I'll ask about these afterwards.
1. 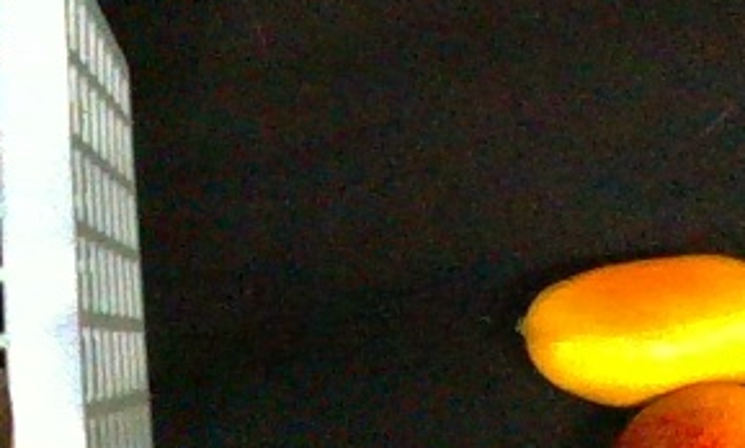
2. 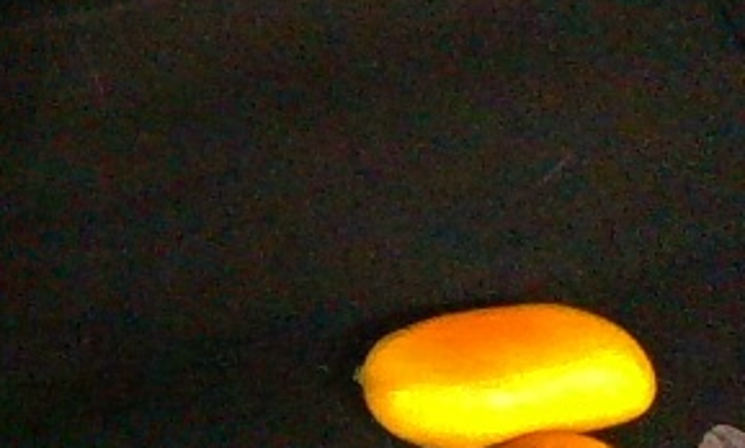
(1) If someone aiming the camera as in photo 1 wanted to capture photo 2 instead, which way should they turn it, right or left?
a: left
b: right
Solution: b: right
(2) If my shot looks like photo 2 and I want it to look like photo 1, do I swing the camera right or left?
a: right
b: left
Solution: b: left
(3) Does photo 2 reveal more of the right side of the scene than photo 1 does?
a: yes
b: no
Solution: a: yes
